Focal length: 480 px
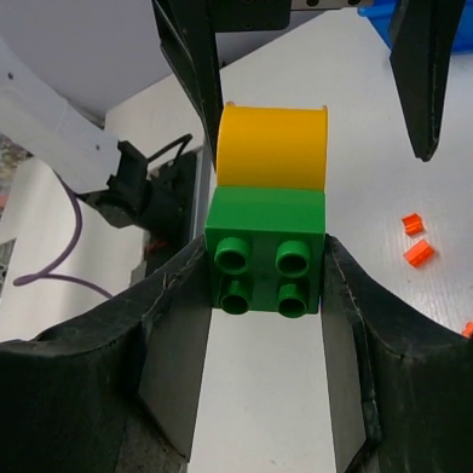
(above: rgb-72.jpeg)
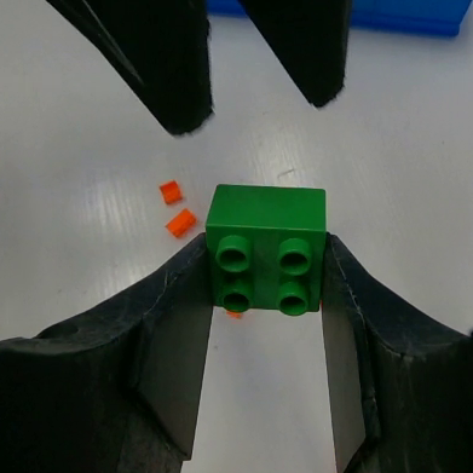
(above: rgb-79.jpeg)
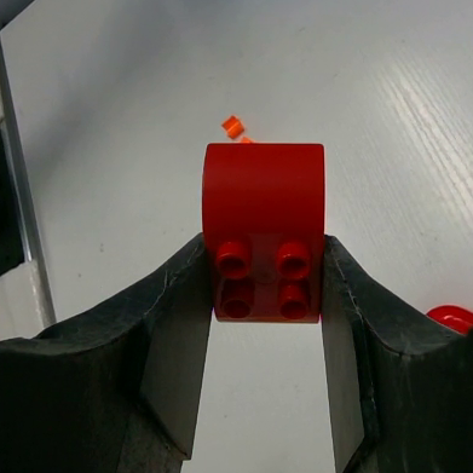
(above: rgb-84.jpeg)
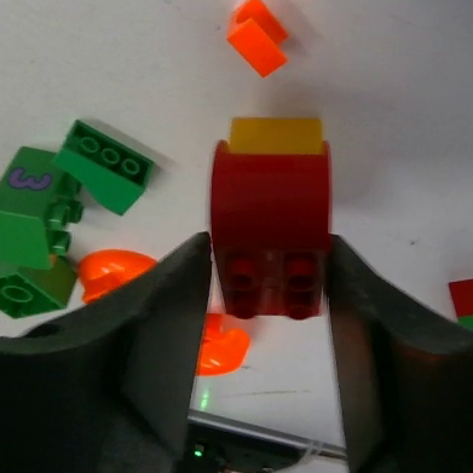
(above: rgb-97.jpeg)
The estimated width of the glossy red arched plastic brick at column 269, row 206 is three centimetres.
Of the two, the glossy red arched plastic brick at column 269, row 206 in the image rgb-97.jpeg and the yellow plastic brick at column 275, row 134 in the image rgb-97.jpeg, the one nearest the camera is the glossy red arched plastic brick.
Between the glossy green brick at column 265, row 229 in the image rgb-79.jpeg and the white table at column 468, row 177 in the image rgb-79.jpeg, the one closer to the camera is the glossy green brick.
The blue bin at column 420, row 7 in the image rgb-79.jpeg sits forty-four centimetres from the camera.
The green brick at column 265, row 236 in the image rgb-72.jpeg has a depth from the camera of twelve centimetres.
